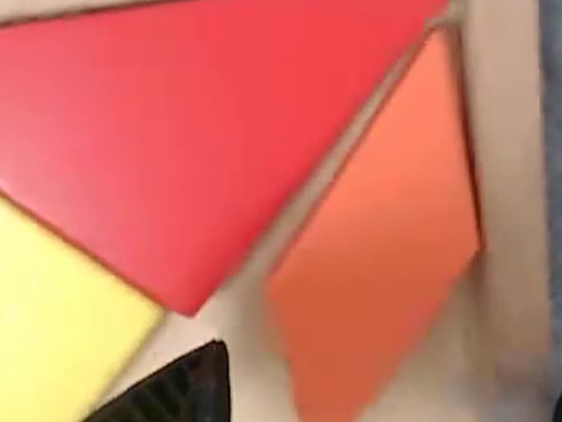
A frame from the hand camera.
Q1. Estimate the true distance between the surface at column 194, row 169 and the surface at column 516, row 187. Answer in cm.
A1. 5.2

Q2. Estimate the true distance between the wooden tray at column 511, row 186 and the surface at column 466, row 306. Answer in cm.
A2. 2.4

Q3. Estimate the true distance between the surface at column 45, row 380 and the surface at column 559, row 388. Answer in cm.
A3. 9.2

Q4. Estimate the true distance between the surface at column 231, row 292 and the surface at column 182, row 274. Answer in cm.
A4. 1.1

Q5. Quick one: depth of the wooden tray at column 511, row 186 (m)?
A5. 0.119

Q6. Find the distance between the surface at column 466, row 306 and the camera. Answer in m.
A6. 0.130

